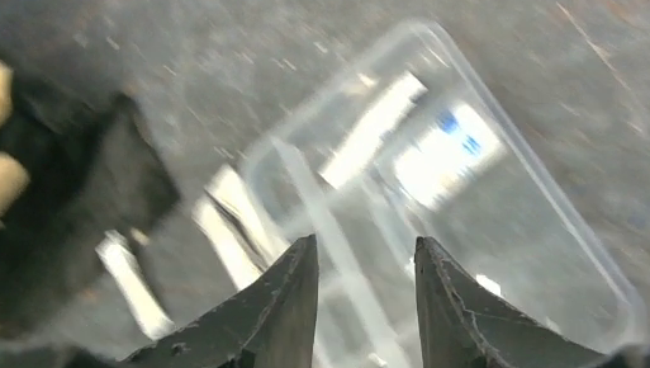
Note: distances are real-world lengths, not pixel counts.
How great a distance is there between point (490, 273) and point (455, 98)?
0.336ft

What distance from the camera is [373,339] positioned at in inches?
12.09

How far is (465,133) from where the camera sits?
27.3 cm

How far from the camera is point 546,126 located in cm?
28.3

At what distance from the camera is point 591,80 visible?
0.275m

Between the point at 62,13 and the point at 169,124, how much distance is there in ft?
0.694

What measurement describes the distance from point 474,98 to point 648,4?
100 millimetres

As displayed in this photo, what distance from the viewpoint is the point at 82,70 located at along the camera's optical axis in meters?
0.515

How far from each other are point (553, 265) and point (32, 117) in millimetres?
388

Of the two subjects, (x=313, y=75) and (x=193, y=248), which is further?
(x=193, y=248)

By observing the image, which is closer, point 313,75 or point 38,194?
point 313,75

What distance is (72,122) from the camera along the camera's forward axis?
437 mm

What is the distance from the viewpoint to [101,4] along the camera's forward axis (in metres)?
0.521

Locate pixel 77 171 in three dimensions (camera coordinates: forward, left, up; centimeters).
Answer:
(46.6, 20.1, 1.0)

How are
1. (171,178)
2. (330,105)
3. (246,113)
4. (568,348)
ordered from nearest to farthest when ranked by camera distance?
(568,348), (330,105), (246,113), (171,178)

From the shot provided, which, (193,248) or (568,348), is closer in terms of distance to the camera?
(568,348)

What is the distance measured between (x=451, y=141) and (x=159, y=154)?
25.3cm

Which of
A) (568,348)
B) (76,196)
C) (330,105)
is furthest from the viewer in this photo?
(76,196)

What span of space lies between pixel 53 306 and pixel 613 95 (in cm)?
43.7

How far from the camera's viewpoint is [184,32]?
452 millimetres

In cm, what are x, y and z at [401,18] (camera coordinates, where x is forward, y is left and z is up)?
(34.5, -4.9, 10.5)

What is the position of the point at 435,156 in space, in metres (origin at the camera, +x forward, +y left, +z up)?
(0.280, -0.058, 0.014)

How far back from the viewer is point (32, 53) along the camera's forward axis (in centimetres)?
56.7
